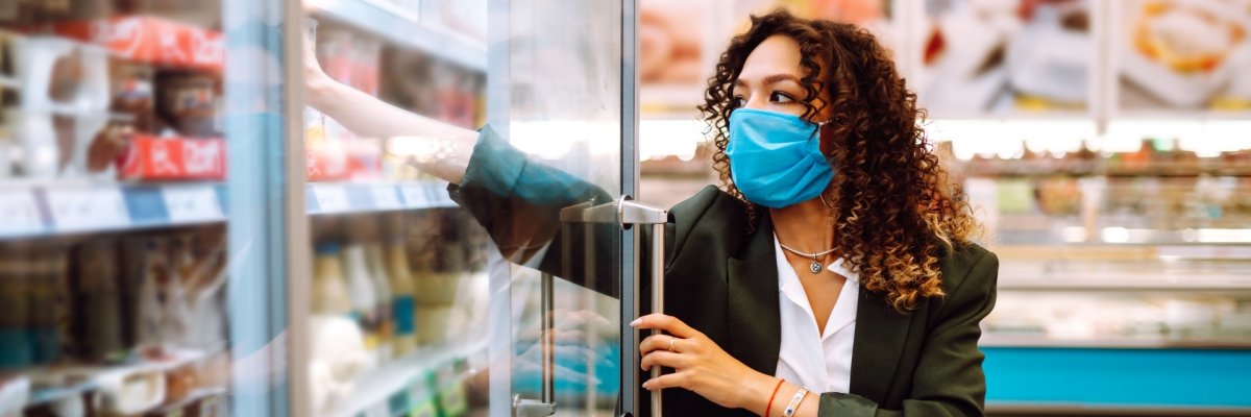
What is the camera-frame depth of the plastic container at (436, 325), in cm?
72.9
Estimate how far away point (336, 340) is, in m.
0.56
